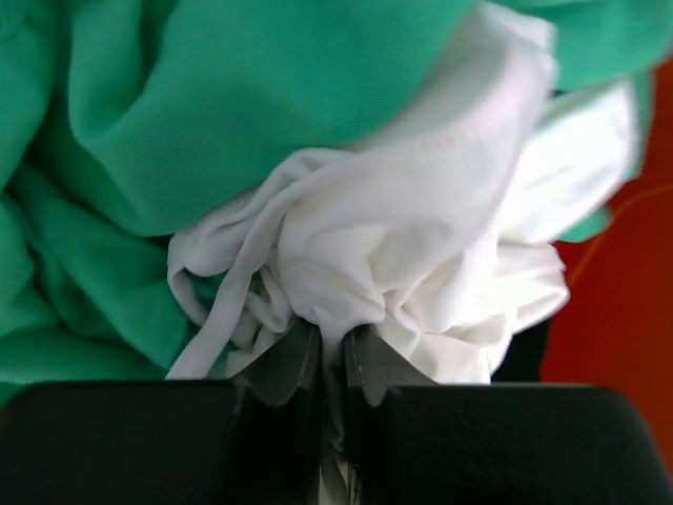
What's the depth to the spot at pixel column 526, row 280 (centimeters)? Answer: around 12.1 centimeters
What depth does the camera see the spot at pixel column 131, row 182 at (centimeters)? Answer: around 9.1 centimeters
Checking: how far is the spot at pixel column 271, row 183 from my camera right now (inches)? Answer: around 3.6 inches
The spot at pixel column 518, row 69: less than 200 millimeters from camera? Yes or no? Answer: yes
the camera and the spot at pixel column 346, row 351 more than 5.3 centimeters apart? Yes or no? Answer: yes
